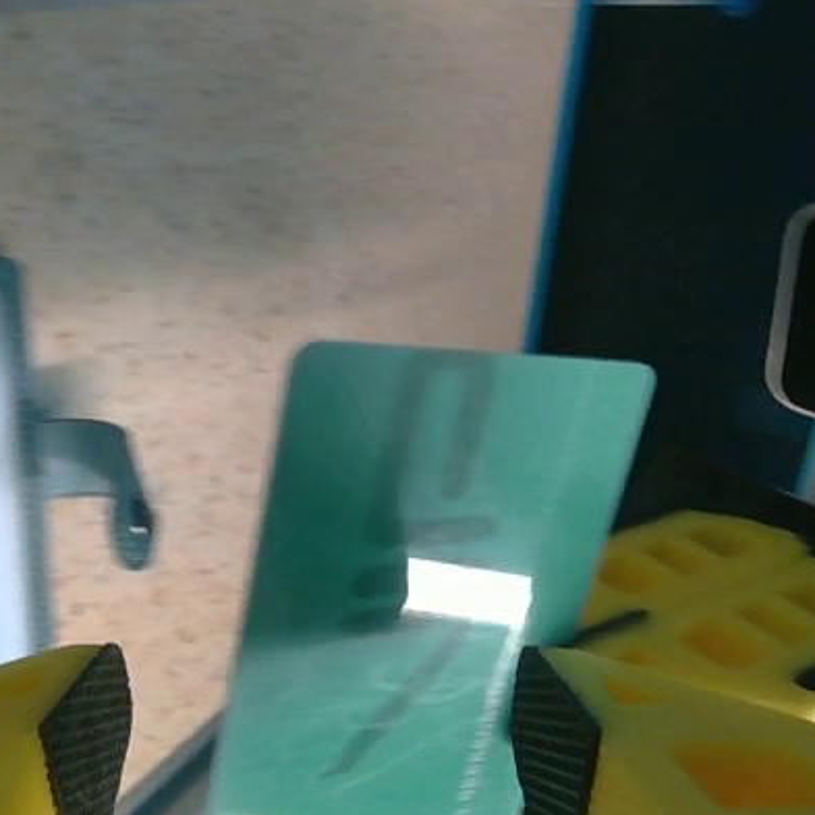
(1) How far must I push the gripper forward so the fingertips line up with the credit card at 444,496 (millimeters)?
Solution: about 15 mm
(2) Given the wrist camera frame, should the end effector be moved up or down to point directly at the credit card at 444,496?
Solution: up
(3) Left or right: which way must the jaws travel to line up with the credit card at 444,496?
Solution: right
